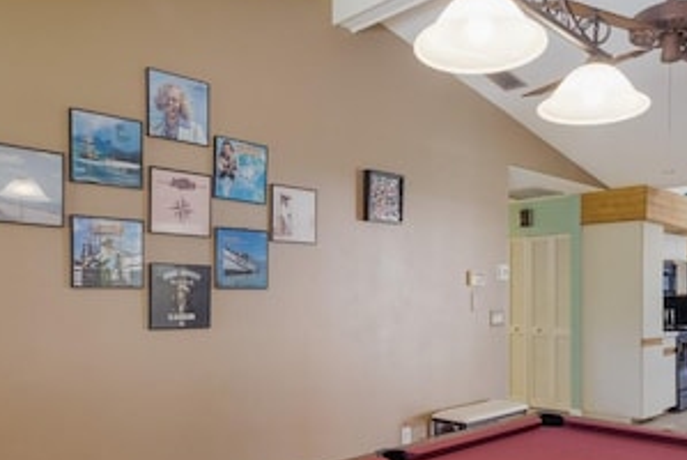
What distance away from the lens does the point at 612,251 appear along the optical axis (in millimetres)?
6107

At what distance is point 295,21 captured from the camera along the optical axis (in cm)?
371

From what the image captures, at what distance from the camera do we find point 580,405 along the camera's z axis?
242 inches

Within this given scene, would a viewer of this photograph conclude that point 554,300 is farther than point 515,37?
Yes

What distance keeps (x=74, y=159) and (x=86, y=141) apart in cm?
9

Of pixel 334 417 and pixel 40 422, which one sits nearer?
pixel 40 422

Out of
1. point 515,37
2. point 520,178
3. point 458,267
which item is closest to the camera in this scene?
point 515,37

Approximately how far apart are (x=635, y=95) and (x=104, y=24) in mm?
2153

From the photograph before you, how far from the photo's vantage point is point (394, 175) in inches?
162

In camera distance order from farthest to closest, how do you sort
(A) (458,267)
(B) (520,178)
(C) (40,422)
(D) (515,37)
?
(B) (520,178), (A) (458,267), (C) (40,422), (D) (515,37)

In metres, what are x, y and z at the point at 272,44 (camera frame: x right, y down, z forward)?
(-0.36, -0.93, 3.59)

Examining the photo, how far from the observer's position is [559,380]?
6.35 m

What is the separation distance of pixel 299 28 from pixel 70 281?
183cm

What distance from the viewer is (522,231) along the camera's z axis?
690 cm

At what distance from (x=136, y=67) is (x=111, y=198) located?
596mm

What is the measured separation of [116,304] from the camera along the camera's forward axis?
2894 mm

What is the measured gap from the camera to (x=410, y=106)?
4331 mm

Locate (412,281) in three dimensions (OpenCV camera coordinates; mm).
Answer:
(448, 348, 4178)

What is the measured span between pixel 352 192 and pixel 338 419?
4.32ft

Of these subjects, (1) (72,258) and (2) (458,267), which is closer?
(1) (72,258)

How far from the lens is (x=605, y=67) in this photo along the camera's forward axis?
216 centimetres

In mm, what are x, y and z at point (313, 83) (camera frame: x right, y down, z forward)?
(-153, -773, 3768)

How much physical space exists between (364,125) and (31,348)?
2.22 metres
